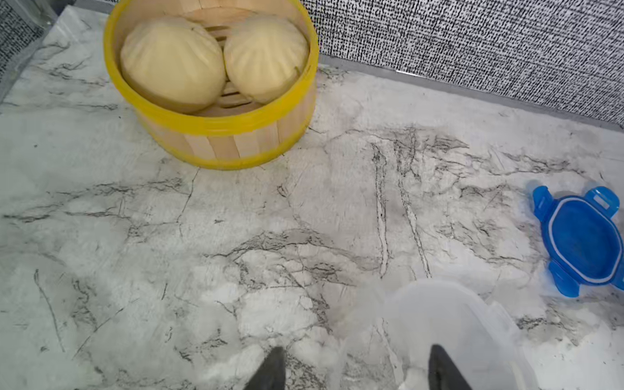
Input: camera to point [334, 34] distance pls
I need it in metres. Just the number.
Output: 0.331
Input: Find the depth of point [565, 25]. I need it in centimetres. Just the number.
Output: 26.0
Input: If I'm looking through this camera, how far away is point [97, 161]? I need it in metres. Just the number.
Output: 0.269
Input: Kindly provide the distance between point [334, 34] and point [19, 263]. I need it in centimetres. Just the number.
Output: 32.6
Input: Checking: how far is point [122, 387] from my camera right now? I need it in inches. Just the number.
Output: 8.5
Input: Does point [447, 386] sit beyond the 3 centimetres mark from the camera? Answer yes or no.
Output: yes
